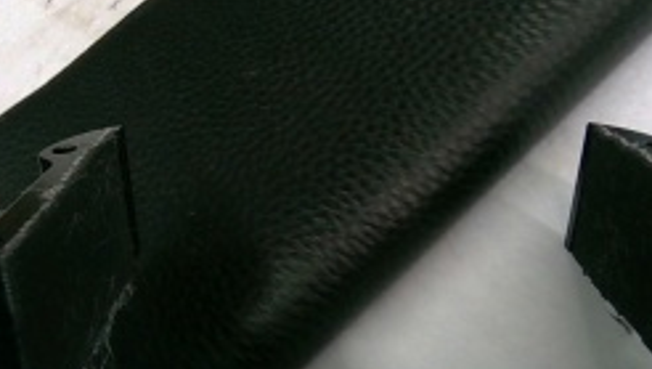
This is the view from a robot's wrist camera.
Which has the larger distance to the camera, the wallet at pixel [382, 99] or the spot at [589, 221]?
The wallet at pixel [382, 99] is farther.
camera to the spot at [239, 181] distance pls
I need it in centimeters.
Around 9 cm.
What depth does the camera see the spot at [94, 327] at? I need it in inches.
The spot at [94, 327] sits about 3 in away.
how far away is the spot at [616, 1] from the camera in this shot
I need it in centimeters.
Roughly 11 cm.
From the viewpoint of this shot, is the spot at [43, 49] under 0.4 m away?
Yes.
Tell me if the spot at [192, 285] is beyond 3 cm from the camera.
Yes.
